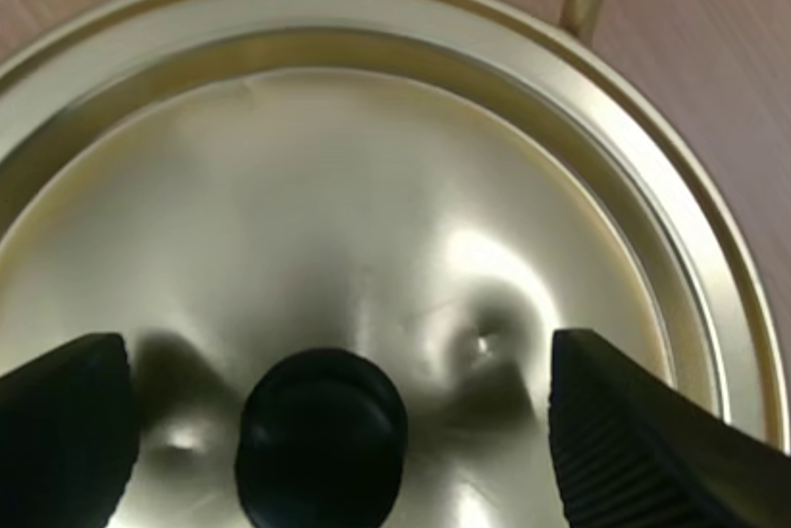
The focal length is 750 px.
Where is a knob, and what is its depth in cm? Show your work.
Location: (322, 451)
Opposite edges: (239, 442), (403, 464)
Size in pixels = sqrt((403 - 239)**2 + (464 - 442)**2) = 165 px
Physical size ~ 2.6 cm
Distance from the camera = focal length * physical size / size in pixels = 750 * 2.6 / 165 = 11.8 cm
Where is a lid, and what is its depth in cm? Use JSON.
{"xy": [370, 189], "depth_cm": 14.2}
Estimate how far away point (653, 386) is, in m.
0.092
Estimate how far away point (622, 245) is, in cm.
14.4
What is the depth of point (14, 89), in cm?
13.3
